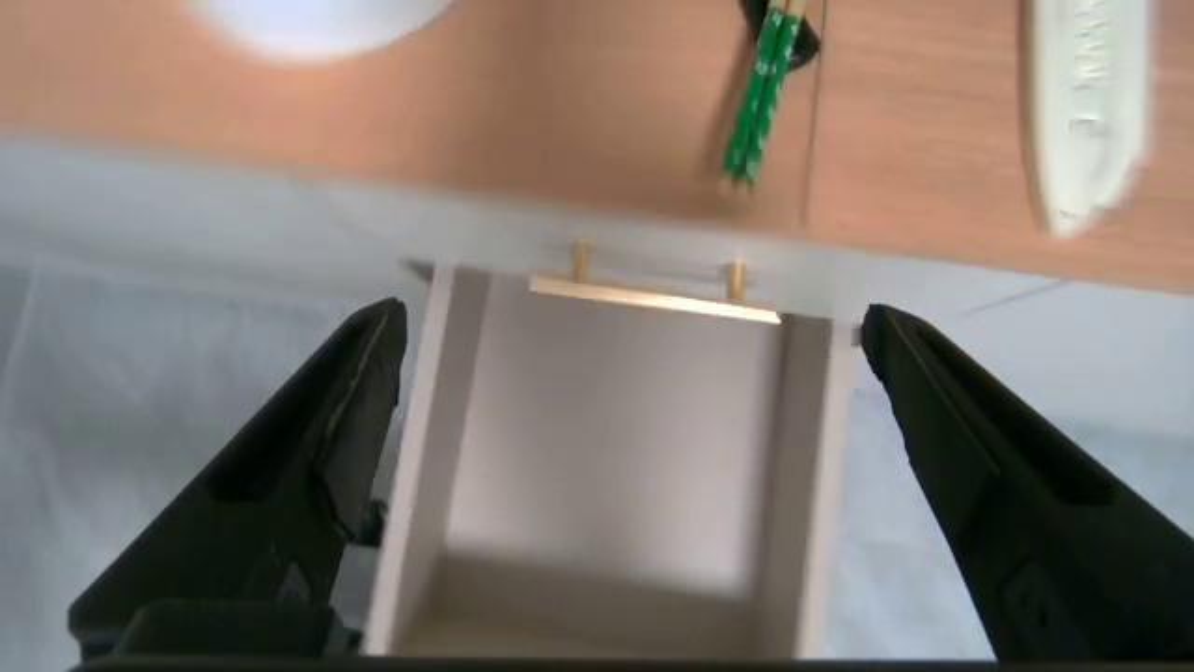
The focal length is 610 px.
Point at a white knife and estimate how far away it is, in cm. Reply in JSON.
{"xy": [1086, 94], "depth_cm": 23.1}
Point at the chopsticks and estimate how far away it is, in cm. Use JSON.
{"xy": [763, 103], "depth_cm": 23.5}
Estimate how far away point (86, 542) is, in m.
1.002
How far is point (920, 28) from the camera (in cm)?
24.7
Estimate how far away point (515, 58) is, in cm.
24.6
